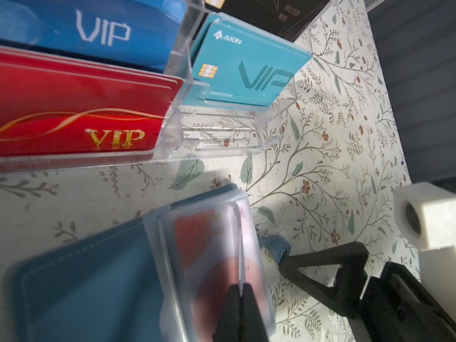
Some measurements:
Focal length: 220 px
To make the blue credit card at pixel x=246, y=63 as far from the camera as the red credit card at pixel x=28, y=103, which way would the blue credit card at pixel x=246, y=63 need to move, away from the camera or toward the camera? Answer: Toward the camera
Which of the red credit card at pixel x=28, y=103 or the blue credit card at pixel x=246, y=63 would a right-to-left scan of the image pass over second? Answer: The red credit card
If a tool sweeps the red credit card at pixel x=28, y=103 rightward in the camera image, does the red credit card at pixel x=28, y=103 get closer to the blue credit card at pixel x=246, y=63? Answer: Yes
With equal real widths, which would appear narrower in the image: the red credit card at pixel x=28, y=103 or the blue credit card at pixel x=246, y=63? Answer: The blue credit card
